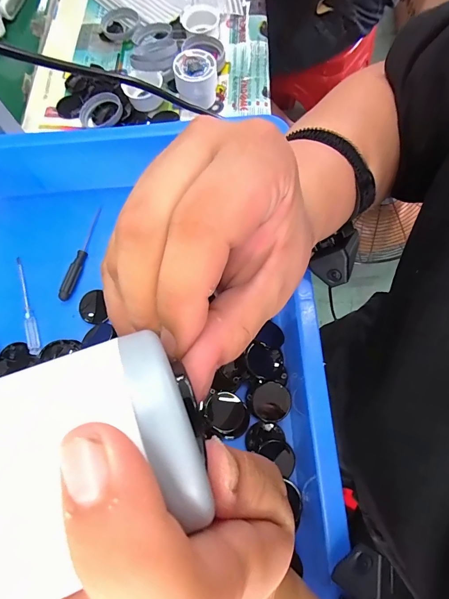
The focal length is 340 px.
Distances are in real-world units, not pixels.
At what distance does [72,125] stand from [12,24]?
27.8 cm

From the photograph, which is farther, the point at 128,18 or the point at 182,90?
the point at 128,18

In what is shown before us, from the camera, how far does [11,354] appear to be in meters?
0.360

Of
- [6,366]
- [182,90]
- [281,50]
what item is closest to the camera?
[6,366]

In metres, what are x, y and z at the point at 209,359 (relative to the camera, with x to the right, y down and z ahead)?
(-0.005, 0.020, 0.111)

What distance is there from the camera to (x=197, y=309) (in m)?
0.108

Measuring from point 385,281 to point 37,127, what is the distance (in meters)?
1.092

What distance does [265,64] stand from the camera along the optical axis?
1.579 feet

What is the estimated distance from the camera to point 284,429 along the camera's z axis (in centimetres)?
32.4

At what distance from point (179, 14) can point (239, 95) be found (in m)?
0.189

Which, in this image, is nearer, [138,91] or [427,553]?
[427,553]

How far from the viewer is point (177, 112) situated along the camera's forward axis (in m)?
0.470

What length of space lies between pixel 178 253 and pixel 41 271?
35.4 cm

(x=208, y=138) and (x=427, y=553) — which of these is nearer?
(x=208, y=138)

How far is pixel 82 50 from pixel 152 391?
24.92 inches

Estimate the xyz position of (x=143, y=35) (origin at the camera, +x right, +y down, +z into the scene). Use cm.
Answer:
(-12.1, -39.3, 50.9)

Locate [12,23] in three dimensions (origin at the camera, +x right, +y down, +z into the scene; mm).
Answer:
(-351, -457, 570)

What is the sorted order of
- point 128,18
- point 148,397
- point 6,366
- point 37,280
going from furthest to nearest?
point 128,18
point 37,280
point 6,366
point 148,397

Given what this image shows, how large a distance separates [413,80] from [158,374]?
12.27 inches

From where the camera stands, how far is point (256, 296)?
132 millimetres

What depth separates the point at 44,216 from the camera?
1.378ft

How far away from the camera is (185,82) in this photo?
0.426m

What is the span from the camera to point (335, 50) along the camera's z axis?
2.738 feet
